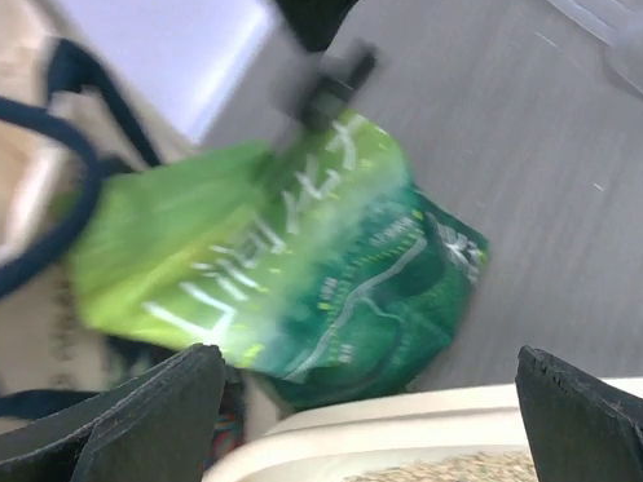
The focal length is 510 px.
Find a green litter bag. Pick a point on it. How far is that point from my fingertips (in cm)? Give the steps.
Where the fingertips would meet: at (368, 359), depth ≈ 14.9 cm
Green litter bag: at (329, 284), depth ≈ 28.4 cm
Forward = object depth - fingertip depth = 28.4 - 14.9 = 13.5 cm
Right of the fingertips ≈ -2.5 cm
Down from the fingertips ≈ -2.5 cm
Distance = √(forward² + right² + down²) = √(13.5² + (-2.5)² + (-2.5)²) = 14.0 cm
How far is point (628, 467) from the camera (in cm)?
8.5
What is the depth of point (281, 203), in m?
0.276
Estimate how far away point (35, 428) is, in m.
0.085
